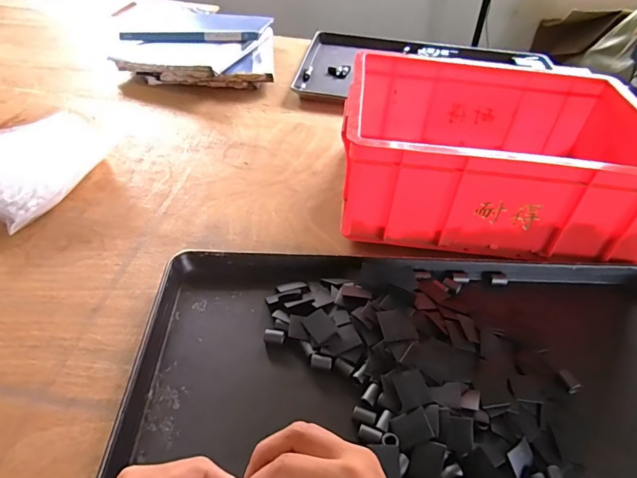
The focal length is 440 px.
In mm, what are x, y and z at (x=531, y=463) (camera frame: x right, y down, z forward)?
(180, 189, 364)

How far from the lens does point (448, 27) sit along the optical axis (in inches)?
97.28

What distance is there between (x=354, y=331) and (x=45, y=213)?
0.435 meters

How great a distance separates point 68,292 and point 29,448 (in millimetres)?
174

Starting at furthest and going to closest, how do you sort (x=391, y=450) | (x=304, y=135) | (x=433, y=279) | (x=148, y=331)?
(x=304, y=135)
(x=433, y=279)
(x=148, y=331)
(x=391, y=450)

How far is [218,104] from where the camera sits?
2.830 ft

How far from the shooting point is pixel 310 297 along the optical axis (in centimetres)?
47.5

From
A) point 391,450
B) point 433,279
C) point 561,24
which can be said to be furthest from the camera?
point 561,24

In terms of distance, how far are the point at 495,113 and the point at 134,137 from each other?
60.7 cm

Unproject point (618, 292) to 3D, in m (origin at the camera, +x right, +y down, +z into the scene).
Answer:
(0.368, 0.066, 0.529)

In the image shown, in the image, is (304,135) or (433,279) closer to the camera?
(433,279)

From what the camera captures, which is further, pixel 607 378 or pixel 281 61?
pixel 281 61

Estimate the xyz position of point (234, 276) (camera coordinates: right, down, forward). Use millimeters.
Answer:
(-98, 44, 508)

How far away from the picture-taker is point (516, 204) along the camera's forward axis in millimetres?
516

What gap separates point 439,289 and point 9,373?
0.443 metres

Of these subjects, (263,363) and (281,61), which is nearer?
(263,363)

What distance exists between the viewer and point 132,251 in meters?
0.543

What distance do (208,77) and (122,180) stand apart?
1.027ft

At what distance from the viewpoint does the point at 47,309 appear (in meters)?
0.465

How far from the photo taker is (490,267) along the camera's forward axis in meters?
0.532

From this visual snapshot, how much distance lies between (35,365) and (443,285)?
0.431 metres

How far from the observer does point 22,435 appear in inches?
14.52

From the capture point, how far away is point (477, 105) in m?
0.724
